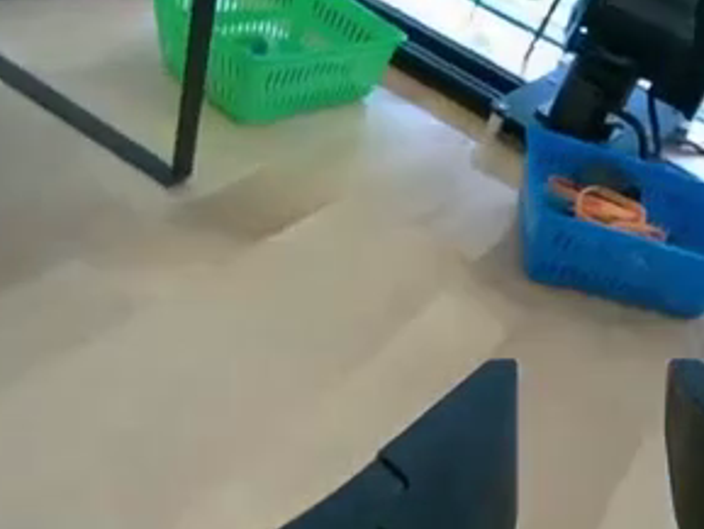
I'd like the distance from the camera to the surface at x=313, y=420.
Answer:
It's about 371 millimetres away.
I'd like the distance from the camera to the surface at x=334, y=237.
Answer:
It's about 483 millimetres away.
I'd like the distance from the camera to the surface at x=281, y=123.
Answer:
It's about 574 millimetres away.
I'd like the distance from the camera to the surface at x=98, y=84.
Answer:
It's about 552 millimetres away.
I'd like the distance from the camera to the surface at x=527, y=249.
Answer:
It's about 499 millimetres away.
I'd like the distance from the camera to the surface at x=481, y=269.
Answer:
It's about 495 millimetres away.
